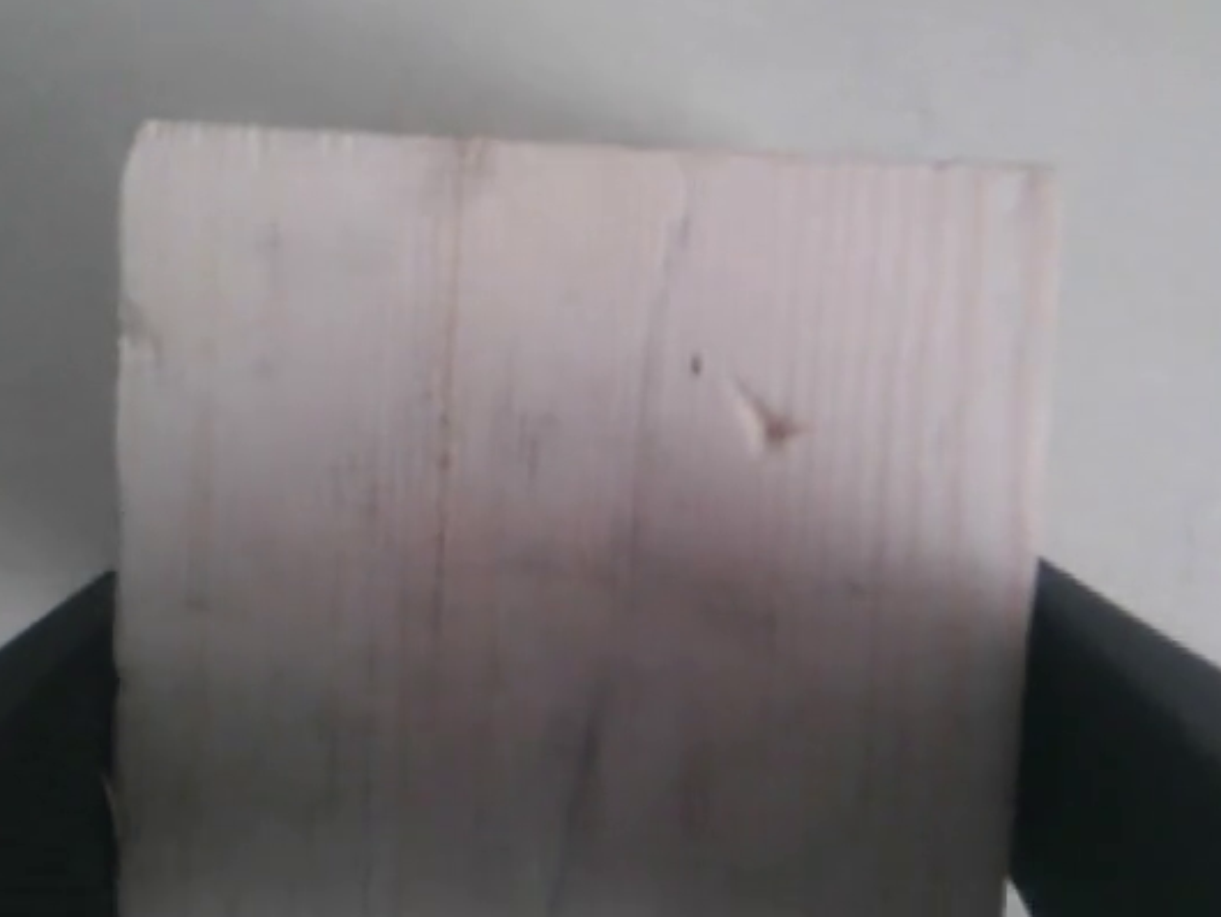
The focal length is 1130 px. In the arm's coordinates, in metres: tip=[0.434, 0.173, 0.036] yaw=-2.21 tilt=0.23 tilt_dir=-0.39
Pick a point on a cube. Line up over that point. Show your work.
Cube: pixel (581, 528)
Going straight down, the gripper lands at: (557, 639)
Error right in the picture ≈ 0.002 m
Error up in the picture ≈ 0.019 m
Picture right, in the arm's axes = (cos(yaw), sin(yaw)) = (cos(-2.21), sin(-2.21)) = (-0.597, -0.803)
Picture up, in the arm's axes = (-sin(yaw), cos(yaw)) = (0.803, -0.597)
Move = error right × picture right + error up × picture up = 0.002 × (-0.597, -0.803) + 0.019 × (0.803, -0.597) = (0.014, -0.013) m
Target = tip + move = (0.434, 0.173) + (0.014, -0.013) = (0.448, 0.160) m
Distance to move = √(0.014² + (-0.013)²) = 0.019 m
Already lined up (within 0.02 m)? 0.019 < 0.02, so yes
